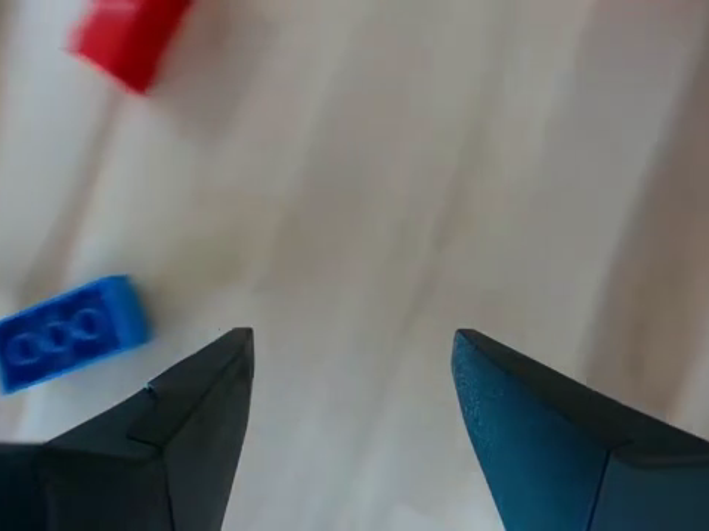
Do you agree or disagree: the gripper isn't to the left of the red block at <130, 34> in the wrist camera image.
agree
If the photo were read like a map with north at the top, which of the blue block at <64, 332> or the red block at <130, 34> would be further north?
the red block
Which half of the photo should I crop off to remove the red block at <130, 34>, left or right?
left
